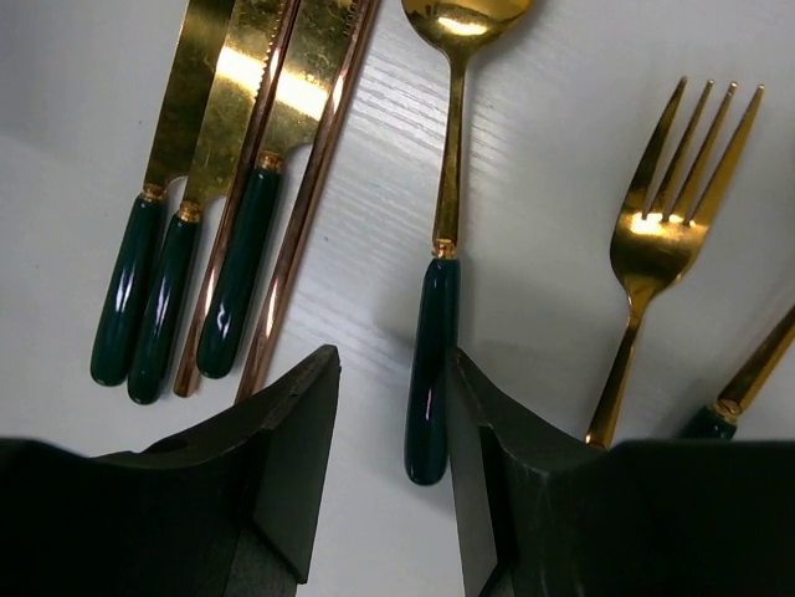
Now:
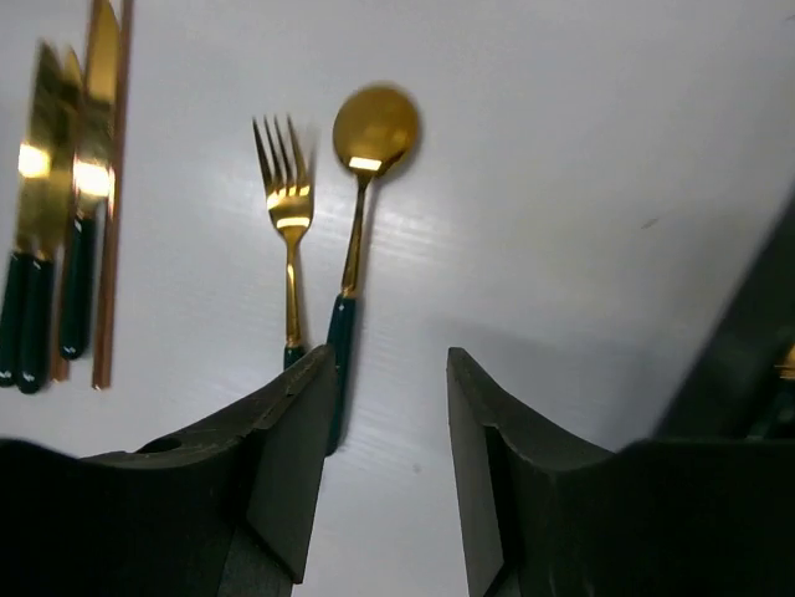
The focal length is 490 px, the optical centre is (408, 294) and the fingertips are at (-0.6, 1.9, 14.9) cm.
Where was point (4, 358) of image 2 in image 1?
[111, 353]
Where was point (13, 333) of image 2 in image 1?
[130, 324]
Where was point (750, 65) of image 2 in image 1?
out of view
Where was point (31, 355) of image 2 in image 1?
[152, 356]
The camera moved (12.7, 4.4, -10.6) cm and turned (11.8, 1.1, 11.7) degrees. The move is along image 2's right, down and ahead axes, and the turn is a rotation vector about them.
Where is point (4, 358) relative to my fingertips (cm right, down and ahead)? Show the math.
Same point in image 1: (111, 353)
Lens distortion: small
With the camera's turn undone = (111, 353) rotated by (-11.8, -1.1, -11.7) degrees = (109, 526)
Parallax in y = 526 − 358 = 168 px
Pixels from centre = 526 − 294 = 232 px
Depth = (focal length × move down − pixels from centre × move ahead) / parallax = (490 × 4.4 − 232 × (-10.6)) / 168 = (2156 − (-2459.2)) / 168 = 4615.2 / 168 = 27.5 cm
Right of the camera ≈ -23.1 cm
Down from the camera ≈ 3.6 cm
Offset = (right, down, depth) − fingertips = (-23.1, 3.6, 27.5) − (-0.6, 1.9, 14.9) = (-22.5, 1.7, 12.6) cm
Is that point where the fingertips would close? no
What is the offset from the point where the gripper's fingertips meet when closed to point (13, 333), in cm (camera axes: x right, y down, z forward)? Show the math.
Same point in image 1: (130, 324)
Lens distortion: small
With the camera's turn undone = (130, 324) rotated by (-11.8, -1.1, -11.7) degrees = (127, 490)
Parallax in y = 490 − 333 = 157 px
Pixels from centre = 490 − 294 = 196 px
Depth = (focal length × move down − pixels from centre × move ahead) / parallax = (490 × 4.4 − 196 × (-10.6)) / 157 = (2156 − (-2077.6)) / 157 = 4233.6 / 157 = 27.0 cm
Right of the camera ≈ -22.2 cm
Down from the camera ≈ 2.2 cm
Offset = (right, down, depth) − fingertips = (-22.2, 2.2, 27.0) − (-0.6, 1.9, 14.9) = (-21.6, 0.3, 12.1) cm
Is that point where the fingertips would close? no
